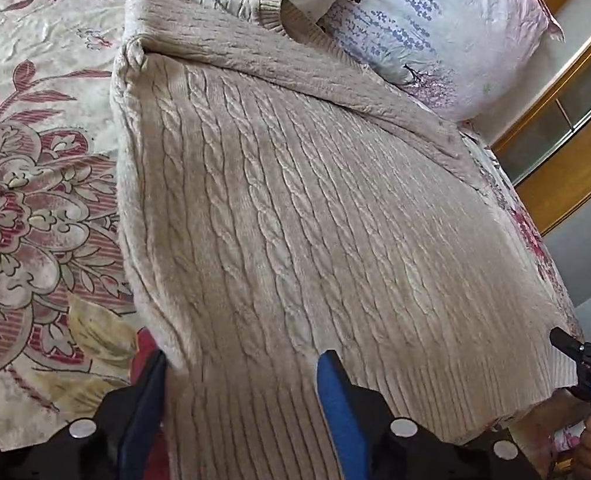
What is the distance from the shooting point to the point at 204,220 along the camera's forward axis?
0.16 metres

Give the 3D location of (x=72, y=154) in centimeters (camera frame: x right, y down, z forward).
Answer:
(-10.5, -4.4, 14.6)

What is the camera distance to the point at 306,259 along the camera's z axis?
18.3cm

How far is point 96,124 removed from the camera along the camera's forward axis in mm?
164

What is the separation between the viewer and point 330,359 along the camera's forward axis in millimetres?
114

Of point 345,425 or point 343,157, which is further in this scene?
point 343,157

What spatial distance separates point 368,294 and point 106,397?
0.15 meters

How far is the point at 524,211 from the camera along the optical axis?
66.2 cm

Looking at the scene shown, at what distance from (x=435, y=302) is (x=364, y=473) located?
0.586 feet

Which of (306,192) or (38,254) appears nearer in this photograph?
(38,254)

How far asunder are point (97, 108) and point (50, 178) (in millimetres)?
61

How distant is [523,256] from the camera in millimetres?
432

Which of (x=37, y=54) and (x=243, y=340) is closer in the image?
(x=243, y=340)

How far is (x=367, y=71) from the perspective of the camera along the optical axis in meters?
0.47

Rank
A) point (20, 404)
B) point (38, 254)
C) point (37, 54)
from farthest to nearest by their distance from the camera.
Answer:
1. point (37, 54)
2. point (38, 254)
3. point (20, 404)

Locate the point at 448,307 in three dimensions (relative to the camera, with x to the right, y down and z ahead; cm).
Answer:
(10.9, 4.5, 23.4)

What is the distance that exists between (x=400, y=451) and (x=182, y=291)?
96 mm

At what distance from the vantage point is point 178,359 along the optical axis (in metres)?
0.11

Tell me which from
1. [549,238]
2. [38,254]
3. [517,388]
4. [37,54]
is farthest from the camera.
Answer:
[549,238]

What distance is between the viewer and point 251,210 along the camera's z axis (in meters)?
0.18

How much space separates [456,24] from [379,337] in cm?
49.9

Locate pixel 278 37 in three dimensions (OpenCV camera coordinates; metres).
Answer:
(-0.012, -0.219, 0.343)

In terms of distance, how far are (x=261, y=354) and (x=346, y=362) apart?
0.04m
